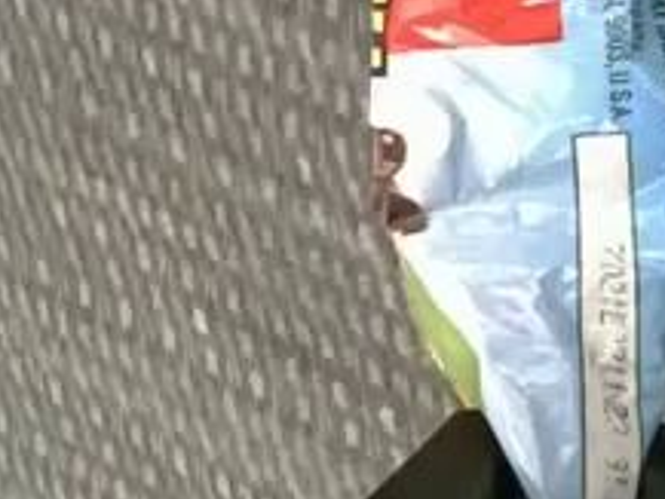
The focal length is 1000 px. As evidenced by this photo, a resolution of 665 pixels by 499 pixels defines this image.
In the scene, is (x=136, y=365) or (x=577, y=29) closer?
(x=577, y=29)

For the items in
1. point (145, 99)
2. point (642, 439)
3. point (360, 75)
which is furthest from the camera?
point (145, 99)

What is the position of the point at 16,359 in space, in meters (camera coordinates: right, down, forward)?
(-0.065, 0.023, 0.218)

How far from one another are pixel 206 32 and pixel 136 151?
2.8cm

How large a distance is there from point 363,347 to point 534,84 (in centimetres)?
10.1

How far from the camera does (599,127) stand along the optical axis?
8.7cm

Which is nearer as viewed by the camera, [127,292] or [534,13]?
[534,13]

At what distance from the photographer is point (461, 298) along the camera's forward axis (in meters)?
0.091

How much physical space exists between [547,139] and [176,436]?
0.439 ft

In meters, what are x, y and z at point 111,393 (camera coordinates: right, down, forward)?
(-0.044, 0.029, 0.208)

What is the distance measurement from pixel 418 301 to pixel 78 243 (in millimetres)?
126

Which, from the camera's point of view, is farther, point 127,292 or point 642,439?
point 127,292

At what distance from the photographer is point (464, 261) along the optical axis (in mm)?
91

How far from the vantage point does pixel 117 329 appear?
20.6cm

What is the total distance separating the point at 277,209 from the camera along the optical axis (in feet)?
0.612

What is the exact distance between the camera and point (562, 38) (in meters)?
0.087

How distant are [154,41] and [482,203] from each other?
0.119 meters

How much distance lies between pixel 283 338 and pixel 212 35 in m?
0.057

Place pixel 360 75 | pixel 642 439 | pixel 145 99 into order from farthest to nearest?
pixel 145 99, pixel 360 75, pixel 642 439

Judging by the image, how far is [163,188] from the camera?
0.197 metres

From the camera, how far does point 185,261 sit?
0.645 ft

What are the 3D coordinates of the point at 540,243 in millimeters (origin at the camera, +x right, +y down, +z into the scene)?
(19, -1, 88)

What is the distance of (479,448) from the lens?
0.092 meters
